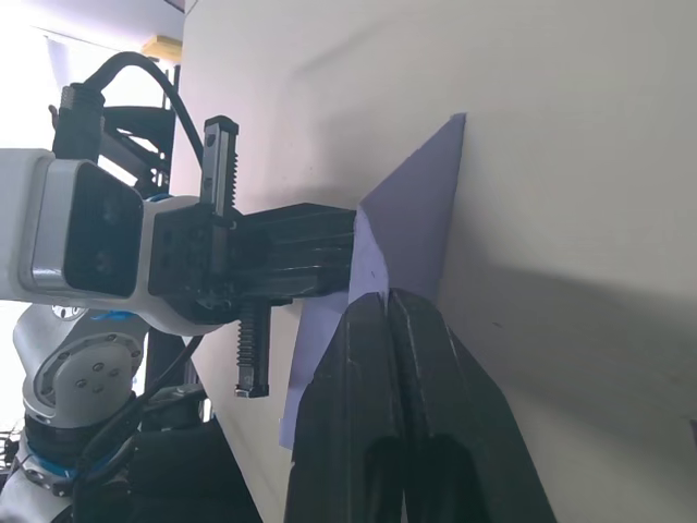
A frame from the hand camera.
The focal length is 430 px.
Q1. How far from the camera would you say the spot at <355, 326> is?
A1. Its depth is about 76 mm.

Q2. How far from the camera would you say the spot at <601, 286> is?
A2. The camera is 88 mm from the spot at <601, 286>.

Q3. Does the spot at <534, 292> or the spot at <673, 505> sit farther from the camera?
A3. Probably the spot at <534, 292>.

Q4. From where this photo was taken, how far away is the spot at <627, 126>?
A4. It's about 87 mm away.

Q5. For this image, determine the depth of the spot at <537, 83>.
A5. 106 mm from the camera.

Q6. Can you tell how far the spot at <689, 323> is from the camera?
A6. Depth: 74 mm.

